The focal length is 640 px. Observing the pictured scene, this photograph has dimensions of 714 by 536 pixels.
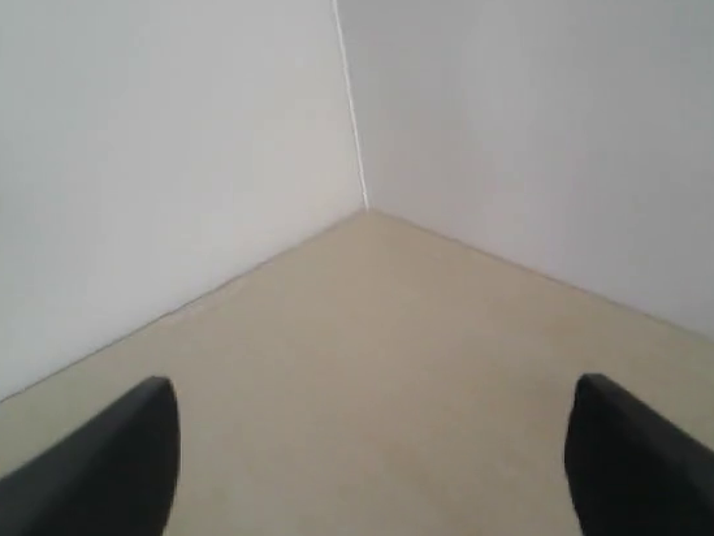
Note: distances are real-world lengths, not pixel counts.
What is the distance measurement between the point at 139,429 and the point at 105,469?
1.1 centimetres

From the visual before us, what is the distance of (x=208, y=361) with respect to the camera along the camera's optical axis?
68.9 cm

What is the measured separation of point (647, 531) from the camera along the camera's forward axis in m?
0.084

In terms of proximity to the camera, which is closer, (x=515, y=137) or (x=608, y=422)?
(x=608, y=422)

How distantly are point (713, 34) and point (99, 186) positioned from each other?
575 mm

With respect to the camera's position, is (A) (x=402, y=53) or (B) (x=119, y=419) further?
(A) (x=402, y=53)

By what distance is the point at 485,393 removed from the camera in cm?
59.1

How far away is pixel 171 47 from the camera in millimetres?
670

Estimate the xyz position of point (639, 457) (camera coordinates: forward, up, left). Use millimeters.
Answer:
(88, -26, -38)

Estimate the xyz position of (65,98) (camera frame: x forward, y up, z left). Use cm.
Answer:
(62.0, 16.2, 27.7)

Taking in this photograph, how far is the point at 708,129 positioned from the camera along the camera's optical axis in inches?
20.15

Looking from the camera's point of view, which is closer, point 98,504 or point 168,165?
point 98,504

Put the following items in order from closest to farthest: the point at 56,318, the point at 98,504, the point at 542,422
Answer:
the point at 98,504, the point at 542,422, the point at 56,318

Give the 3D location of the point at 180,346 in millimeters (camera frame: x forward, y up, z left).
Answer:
(719, -87, 195)

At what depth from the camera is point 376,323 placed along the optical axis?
0.705 metres

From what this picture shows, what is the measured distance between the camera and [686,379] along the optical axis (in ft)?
1.880

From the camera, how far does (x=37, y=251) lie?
2.137 ft

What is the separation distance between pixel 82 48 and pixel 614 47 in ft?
1.591

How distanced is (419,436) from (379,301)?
213 millimetres

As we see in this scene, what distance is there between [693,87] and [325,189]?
0.493 metres

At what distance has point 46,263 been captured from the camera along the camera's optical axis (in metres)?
0.661

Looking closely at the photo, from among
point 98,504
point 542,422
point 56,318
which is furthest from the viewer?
point 56,318

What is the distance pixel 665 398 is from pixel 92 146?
590mm
